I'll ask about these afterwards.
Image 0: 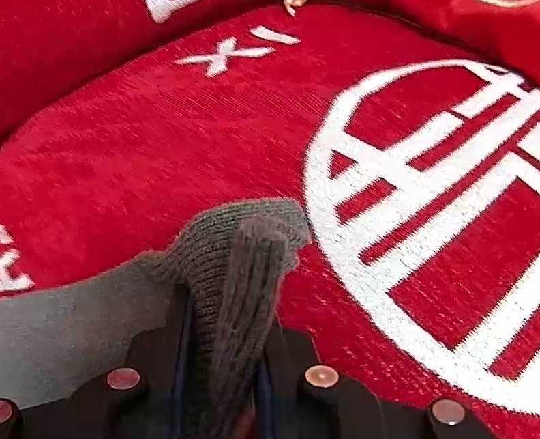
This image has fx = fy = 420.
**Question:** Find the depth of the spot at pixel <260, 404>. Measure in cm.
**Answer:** 7.9 centimetres

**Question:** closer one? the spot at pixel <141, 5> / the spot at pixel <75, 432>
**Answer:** the spot at pixel <75, 432>

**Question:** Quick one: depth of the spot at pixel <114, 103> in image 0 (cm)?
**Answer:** 30.0 centimetres

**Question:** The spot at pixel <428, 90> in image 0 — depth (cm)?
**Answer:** 27.6 centimetres

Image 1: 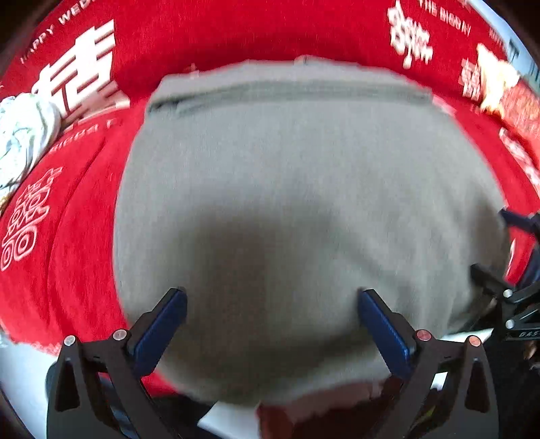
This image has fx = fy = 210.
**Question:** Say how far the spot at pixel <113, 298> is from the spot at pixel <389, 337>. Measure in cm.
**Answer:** 16.2 centimetres

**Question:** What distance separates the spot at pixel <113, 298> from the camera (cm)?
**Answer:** 10.6 centimetres

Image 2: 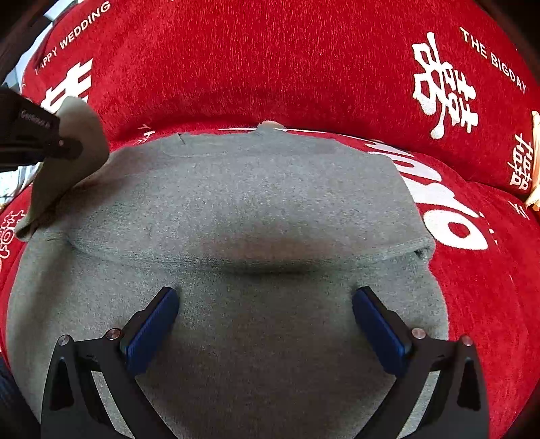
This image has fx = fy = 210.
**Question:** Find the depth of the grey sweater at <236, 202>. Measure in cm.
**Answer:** 15.8 centimetres

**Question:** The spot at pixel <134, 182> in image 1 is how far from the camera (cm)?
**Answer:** 13.5 centimetres

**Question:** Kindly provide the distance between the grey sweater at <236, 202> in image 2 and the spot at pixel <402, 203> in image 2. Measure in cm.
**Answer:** 13.8 centimetres

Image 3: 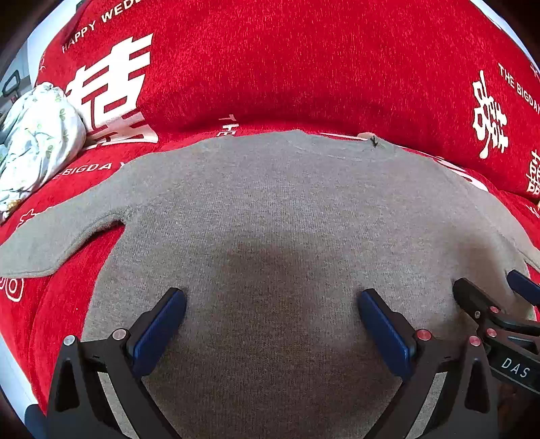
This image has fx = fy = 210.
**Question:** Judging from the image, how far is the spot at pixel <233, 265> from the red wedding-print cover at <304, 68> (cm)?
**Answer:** 30.0 centimetres

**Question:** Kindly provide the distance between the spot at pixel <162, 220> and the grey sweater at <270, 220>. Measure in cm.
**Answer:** 8.5 centimetres

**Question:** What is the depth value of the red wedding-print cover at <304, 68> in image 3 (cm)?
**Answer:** 24.1 centimetres

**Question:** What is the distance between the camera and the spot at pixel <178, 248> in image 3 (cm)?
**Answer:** 13.1 centimetres

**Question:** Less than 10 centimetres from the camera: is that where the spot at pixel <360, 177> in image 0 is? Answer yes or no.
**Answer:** no

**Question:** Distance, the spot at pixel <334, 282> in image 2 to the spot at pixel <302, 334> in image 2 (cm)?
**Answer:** 3.6 centimetres

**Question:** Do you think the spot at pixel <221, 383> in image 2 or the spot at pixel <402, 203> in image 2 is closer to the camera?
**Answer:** the spot at pixel <221, 383> in image 2

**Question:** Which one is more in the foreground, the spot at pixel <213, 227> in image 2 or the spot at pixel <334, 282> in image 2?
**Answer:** the spot at pixel <334, 282> in image 2

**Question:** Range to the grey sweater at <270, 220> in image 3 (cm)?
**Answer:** 15.1 centimetres

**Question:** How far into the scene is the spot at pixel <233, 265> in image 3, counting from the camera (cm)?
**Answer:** 12.4 centimetres

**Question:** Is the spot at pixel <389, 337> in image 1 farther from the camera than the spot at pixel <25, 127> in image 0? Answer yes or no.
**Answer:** no

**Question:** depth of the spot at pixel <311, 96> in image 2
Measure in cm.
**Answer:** 25.0 centimetres

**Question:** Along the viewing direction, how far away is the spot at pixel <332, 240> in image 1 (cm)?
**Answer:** 11.6 centimetres

